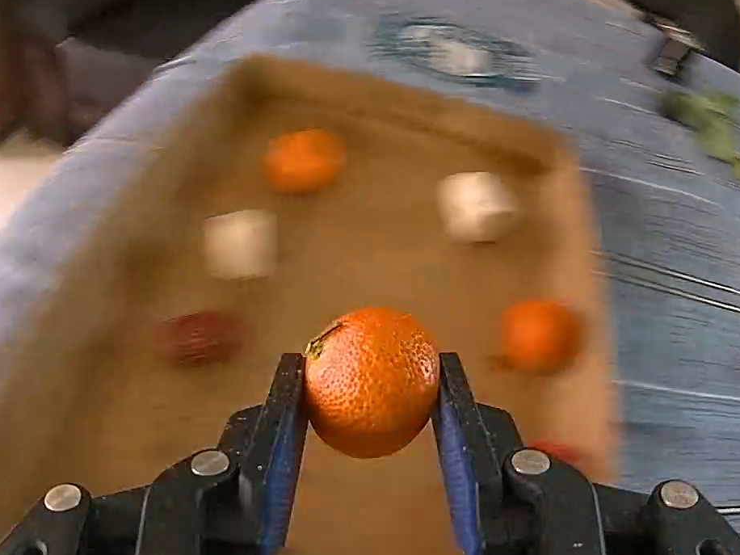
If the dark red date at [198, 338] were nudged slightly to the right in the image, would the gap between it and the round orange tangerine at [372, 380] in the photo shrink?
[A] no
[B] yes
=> B
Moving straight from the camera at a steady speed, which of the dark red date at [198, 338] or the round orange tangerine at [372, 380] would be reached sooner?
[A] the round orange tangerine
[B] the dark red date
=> A
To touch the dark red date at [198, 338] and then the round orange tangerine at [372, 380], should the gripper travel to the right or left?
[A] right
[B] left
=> A
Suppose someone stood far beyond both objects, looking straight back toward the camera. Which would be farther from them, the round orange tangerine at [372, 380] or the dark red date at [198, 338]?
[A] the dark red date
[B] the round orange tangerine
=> B
